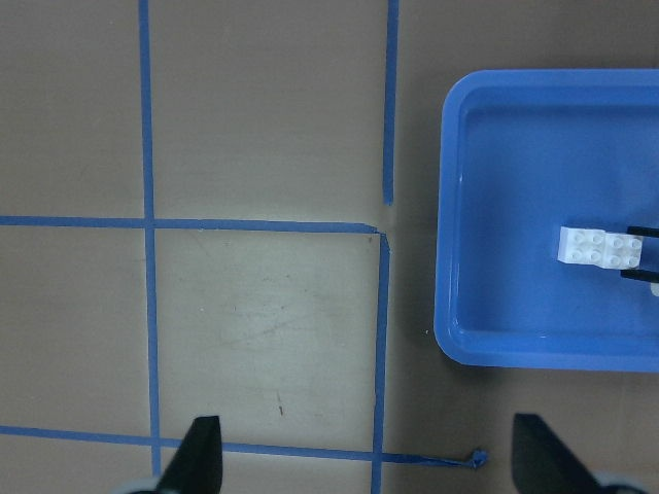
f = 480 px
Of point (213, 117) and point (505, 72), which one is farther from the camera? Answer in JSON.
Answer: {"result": "point (213, 117)"}
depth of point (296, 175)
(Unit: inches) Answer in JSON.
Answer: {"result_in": 19}
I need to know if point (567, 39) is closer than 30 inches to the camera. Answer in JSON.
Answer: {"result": true}
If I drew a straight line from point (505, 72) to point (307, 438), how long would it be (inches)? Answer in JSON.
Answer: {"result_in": 16}
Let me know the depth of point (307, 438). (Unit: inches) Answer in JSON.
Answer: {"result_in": 20}
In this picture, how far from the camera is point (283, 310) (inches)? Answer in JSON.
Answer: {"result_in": 19}
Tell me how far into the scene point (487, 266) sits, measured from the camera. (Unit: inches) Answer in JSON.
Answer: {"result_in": 18}
